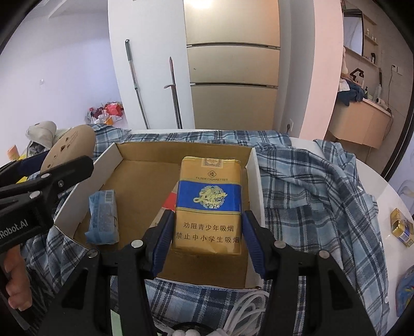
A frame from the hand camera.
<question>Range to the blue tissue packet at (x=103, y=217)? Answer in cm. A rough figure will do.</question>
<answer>15 centimeters</answer>
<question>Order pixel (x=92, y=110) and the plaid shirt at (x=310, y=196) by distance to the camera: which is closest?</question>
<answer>The plaid shirt at (x=310, y=196)</answer>
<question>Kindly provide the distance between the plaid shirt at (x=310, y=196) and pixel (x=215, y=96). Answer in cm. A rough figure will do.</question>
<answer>85 centimeters</answer>
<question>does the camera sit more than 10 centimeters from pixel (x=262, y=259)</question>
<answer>No</answer>
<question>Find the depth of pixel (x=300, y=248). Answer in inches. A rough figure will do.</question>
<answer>6 inches</answer>
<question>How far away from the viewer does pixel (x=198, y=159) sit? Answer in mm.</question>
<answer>145 millimeters</answer>
